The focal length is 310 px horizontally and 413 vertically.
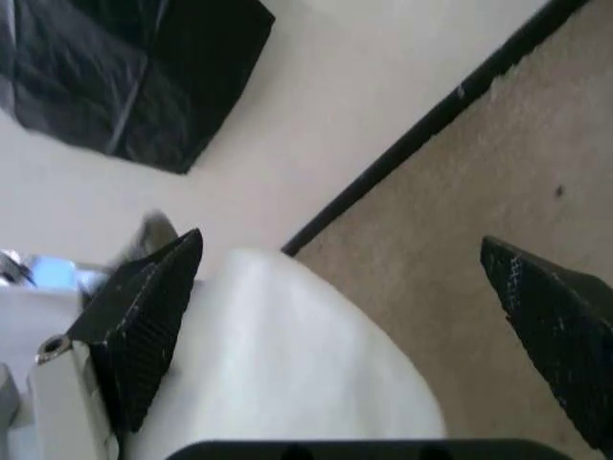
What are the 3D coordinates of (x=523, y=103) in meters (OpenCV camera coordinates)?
(0.374, -0.162, 0.525)

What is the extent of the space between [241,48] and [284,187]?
0.334m

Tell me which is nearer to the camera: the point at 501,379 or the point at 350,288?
the point at 501,379

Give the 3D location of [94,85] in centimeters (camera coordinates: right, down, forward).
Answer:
(-27.0, -14.0, 39.9)

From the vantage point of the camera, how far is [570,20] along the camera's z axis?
0.488m

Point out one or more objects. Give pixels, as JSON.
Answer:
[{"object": "trash bin", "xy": [286, 374]}]

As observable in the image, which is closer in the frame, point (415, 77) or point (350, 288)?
point (415, 77)

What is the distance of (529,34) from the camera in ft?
1.635

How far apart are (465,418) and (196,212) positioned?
615mm

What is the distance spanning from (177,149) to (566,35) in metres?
0.637

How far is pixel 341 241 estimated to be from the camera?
80.4 cm

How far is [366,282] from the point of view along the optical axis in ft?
2.381

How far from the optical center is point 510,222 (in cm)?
51.8

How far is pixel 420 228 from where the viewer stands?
642 millimetres

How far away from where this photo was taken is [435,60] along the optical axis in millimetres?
511

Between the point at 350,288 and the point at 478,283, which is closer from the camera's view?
the point at 478,283

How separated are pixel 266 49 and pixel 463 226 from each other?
0.418 m

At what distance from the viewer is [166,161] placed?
0.534 meters
